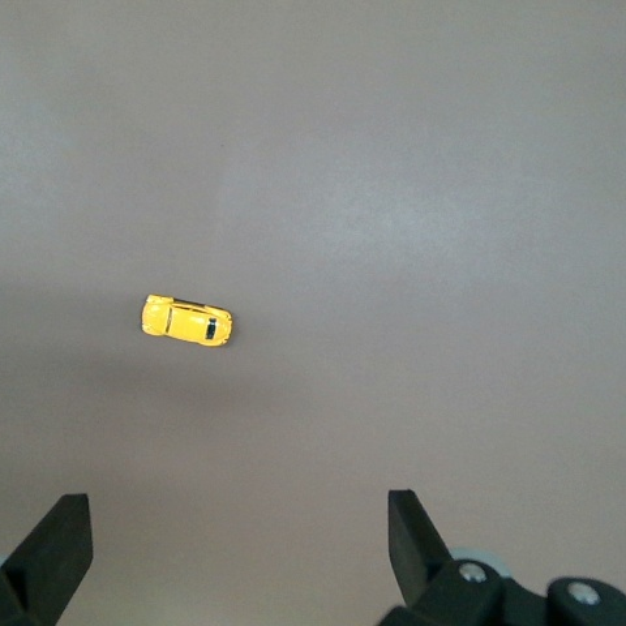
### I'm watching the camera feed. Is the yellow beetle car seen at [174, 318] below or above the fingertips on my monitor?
above

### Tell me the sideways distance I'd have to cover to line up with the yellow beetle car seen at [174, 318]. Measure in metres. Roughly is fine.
left by 0.10

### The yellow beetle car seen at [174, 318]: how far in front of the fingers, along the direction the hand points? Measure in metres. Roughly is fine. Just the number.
0.42

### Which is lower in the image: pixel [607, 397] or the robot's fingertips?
the robot's fingertips

